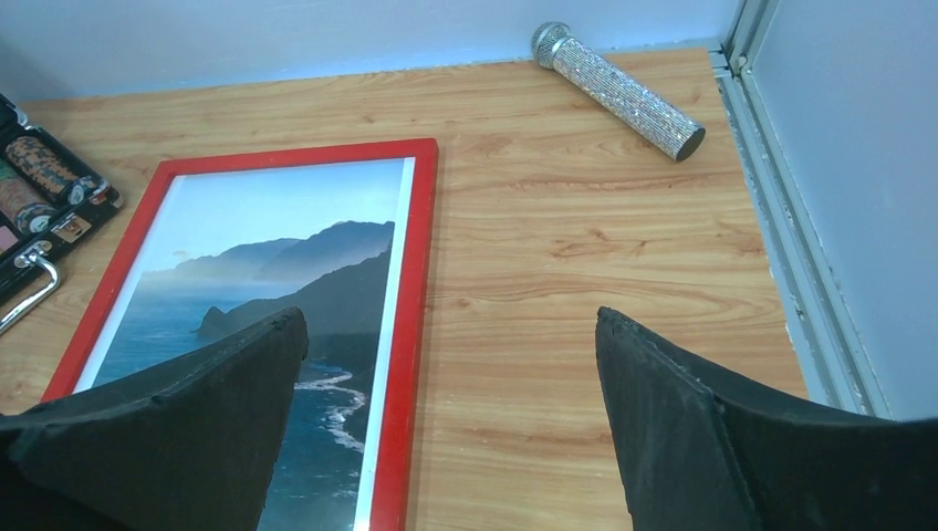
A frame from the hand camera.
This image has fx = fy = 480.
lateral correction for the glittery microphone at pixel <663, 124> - Right
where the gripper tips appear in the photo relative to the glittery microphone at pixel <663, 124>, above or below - Below
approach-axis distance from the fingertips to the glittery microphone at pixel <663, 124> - 0.311 m
